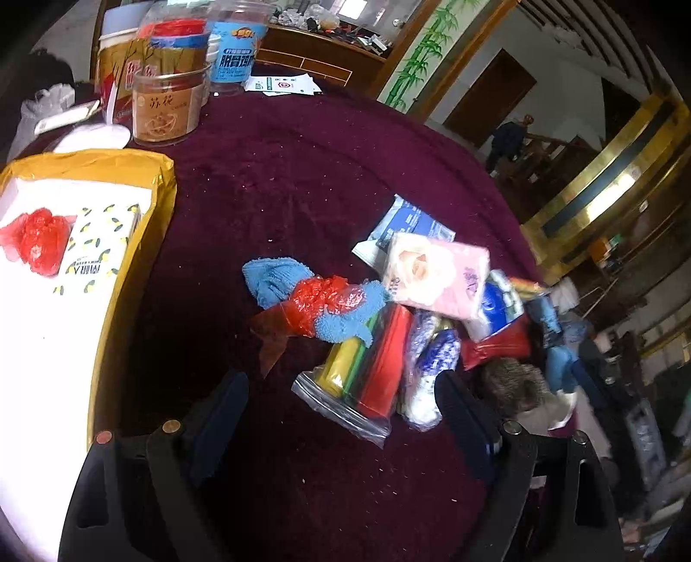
If the robot must push one through a tight opening, which is the riskier choice, the pink tissue pack or the blue fuzzy cloth at 272,279? Answer: the pink tissue pack
If this photo were flipped top to bottom, which half would the part of the red plastic bag at 512,342 appear in, left or right? Answer: right
Turning the photo upside down by spinning it 180 degrees, on which side would the red plastic bag at 512,342 appear, right or left? Answer: left
If a lidar swept both from the same distance, which of the pink tissue pack or the blue fuzzy cloth at 272,279 would it hit with more beams? Answer: the pink tissue pack
